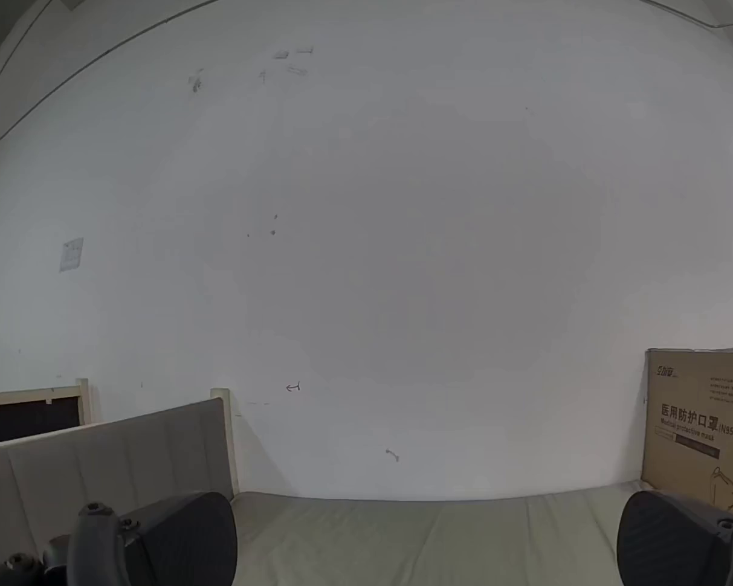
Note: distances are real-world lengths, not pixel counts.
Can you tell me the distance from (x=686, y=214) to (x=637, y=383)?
741 mm

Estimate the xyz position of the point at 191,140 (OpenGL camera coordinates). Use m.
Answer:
(-0.830, 0.716, -1.401)

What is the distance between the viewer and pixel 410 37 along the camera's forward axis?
4.225ft

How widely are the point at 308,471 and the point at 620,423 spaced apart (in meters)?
1.118

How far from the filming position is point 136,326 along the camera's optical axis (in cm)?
130.2

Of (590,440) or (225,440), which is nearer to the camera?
(590,440)

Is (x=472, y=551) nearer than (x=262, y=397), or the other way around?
(x=472, y=551)

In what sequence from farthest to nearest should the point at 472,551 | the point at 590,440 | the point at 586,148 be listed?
the point at 586,148, the point at 590,440, the point at 472,551

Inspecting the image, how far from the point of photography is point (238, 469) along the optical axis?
1122 mm

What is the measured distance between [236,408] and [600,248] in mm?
1421

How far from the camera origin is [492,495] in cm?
94.7

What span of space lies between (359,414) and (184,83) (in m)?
1.859

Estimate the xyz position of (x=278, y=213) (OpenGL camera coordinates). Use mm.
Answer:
(-329, 294, -1239)

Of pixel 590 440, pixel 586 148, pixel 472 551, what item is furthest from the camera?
pixel 586 148

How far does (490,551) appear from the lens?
0.630 m

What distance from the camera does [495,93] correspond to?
3.836 feet

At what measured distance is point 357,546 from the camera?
0.720 meters

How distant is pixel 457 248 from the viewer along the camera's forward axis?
109.9 cm

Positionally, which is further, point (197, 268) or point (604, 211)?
point (197, 268)

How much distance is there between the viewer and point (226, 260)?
1.251 metres

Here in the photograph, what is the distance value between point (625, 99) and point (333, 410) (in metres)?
1.749

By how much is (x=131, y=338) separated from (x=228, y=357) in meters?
0.548

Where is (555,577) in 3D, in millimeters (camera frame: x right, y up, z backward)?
(377, -602, -474)
